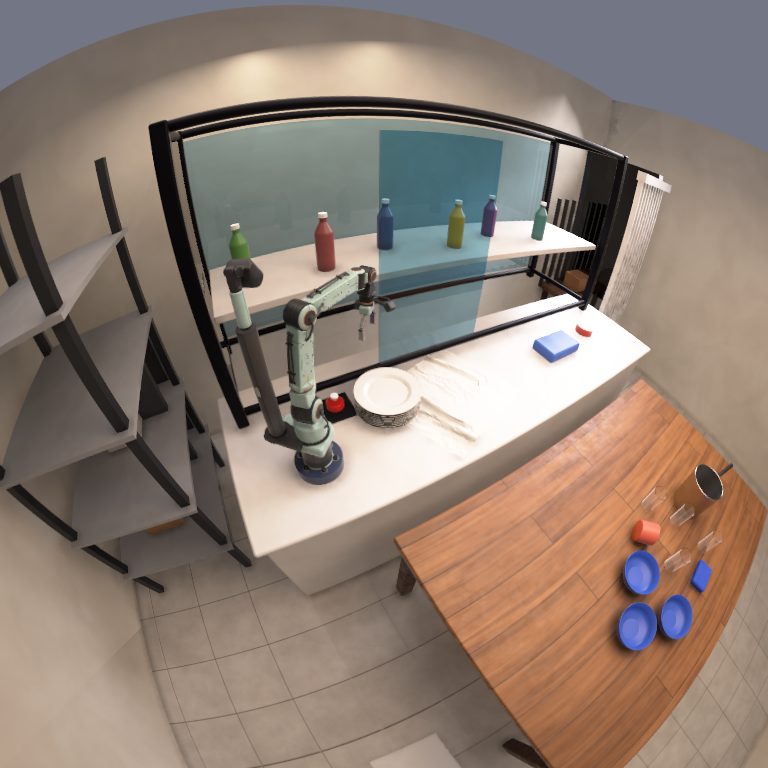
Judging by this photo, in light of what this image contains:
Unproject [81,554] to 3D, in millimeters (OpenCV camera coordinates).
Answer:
(-1504, 848, 1019)

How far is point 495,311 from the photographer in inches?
115.10

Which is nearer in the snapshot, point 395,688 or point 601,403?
point 395,688

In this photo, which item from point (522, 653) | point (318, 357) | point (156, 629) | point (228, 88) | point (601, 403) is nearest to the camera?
point (522, 653)

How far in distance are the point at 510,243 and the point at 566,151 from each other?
1665 mm

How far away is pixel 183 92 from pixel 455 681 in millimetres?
3050

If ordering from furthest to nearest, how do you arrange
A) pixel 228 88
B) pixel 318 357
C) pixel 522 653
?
pixel 318 357 > pixel 228 88 > pixel 522 653

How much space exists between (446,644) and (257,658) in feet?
3.139

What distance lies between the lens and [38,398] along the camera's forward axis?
0.820 m

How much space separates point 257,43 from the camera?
0.893 meters

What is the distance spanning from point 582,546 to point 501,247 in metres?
1.336

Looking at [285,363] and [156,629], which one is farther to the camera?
[285,363]

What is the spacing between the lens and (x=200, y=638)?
1.225 m

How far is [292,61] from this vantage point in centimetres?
103.2

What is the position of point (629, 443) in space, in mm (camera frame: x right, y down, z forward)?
(1183, 287, 1294)

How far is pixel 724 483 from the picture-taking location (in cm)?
104.9

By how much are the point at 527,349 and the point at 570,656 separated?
1.420 metres

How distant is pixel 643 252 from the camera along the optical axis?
79.94 inches

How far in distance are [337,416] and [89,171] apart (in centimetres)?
167.9

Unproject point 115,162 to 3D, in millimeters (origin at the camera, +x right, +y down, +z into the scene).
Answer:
(-1245, -1027, 948)

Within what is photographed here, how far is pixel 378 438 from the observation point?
122.4 centimetres

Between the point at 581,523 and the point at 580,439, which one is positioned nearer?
the point at 581,523

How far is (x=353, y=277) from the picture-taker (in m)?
0.851
